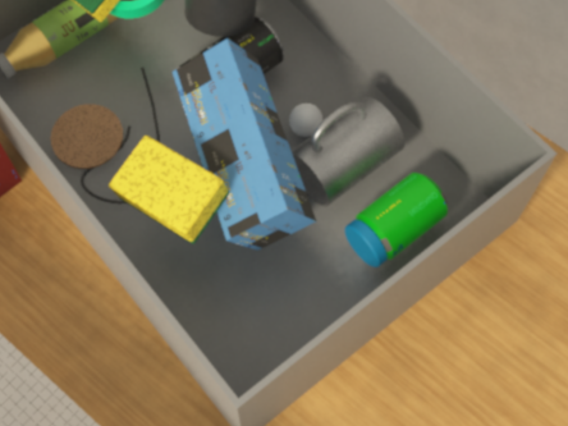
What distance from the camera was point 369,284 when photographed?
104.3 cm

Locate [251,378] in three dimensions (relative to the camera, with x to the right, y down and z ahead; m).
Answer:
(-0.035, 0.178, 1.000)

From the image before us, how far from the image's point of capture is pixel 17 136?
3.246 ft

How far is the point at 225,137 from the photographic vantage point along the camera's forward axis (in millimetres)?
968

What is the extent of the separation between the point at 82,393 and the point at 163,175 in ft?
0.85

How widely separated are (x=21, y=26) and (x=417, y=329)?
0.63m

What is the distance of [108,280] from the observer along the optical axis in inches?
41.20

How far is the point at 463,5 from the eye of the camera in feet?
4.69

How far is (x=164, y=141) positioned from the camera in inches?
43.90

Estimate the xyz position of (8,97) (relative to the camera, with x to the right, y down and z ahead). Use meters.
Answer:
(-0.344, -0.143, 1.139)

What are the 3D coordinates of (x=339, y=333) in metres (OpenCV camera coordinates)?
(0.052, 0.113, 0.873)

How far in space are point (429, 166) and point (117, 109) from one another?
38.6 centimetres

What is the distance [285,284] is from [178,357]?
0.473ft

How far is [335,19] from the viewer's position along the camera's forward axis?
1.12 meters

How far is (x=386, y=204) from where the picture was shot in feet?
3.34

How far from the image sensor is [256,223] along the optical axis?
3.060ft
